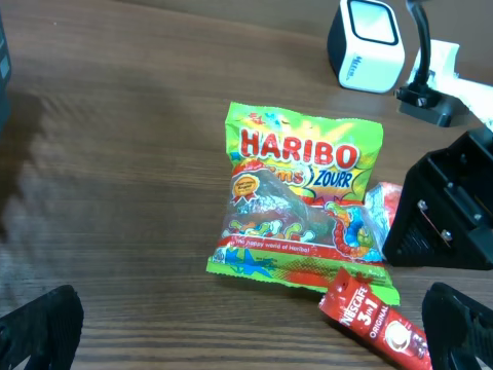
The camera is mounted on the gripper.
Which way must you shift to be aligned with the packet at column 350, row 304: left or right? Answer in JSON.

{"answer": "right"}

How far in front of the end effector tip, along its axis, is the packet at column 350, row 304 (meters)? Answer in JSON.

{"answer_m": 0.095}

